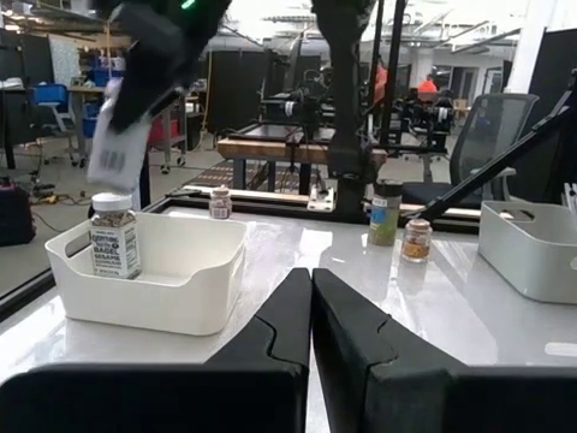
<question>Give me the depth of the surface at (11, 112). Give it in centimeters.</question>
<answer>About 369 cm from the camera.</answer>
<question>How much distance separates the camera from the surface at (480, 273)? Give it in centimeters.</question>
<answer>The depth is 56 cm.</answer>
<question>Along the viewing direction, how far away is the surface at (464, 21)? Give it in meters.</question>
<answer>The camera is 3.68 m from the surface at (464, 21).</answer>
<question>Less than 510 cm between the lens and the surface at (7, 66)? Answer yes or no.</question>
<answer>yes</answer>
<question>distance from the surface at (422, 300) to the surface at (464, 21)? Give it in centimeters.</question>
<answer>About 402 cm apart.</answer>
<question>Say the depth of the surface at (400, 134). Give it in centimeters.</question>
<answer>224 cm.</answer>
